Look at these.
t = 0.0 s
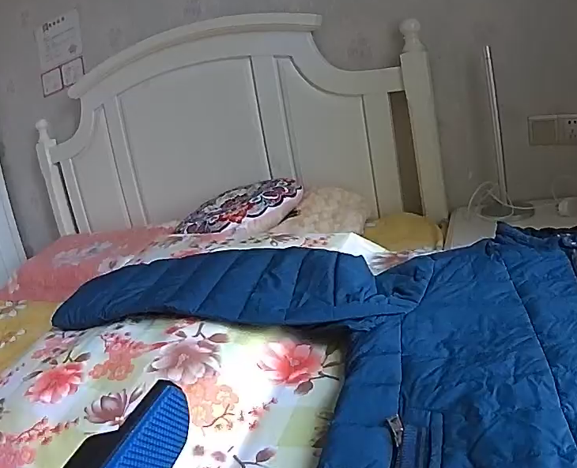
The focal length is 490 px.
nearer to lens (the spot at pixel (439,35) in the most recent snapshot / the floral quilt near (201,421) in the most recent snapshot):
the floral quilt near (201,421) in the most recent snapshot
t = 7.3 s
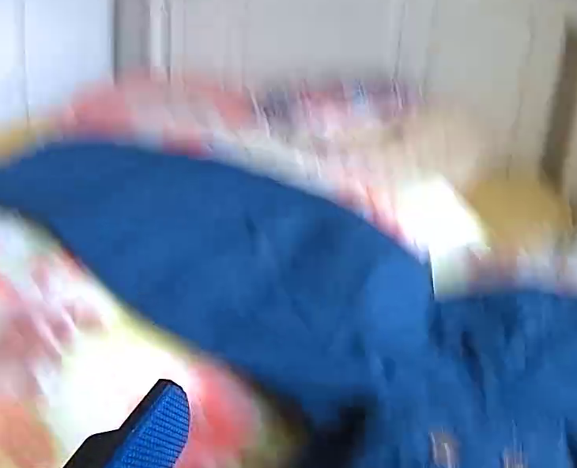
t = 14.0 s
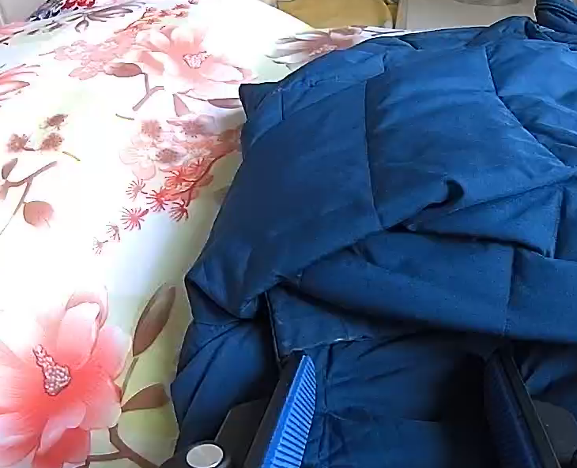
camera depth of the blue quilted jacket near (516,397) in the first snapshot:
0.3 metres
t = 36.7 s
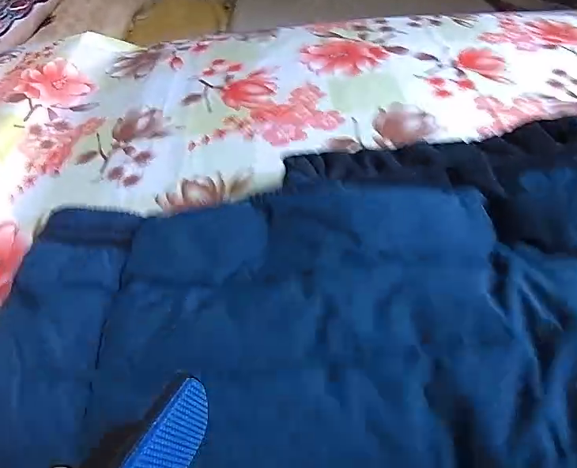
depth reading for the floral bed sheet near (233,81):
0.4 metres
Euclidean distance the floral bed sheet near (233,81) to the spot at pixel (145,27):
0.7 metres
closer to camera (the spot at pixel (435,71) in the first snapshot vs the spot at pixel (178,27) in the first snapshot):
the spot at pixel (435,71) in the first snapshot
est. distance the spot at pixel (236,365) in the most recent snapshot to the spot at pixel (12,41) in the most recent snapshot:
0.9 metres
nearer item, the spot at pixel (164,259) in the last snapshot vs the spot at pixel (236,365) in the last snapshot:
the spot at pixel (236,365) in the last snapshot
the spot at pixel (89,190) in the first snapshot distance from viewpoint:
1.8 metres
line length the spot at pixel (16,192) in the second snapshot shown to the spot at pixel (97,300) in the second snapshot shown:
0.2 metres
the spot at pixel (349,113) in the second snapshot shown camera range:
0.9 metres
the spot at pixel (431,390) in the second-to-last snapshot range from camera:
0.1 metres
